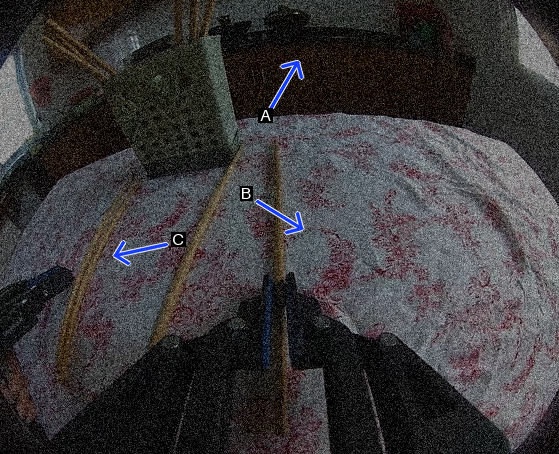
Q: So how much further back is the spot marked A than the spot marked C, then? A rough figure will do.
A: ~32 inches
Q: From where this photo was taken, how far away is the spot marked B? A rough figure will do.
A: ~6 inches
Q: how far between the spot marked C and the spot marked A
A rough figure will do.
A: ~51 inches
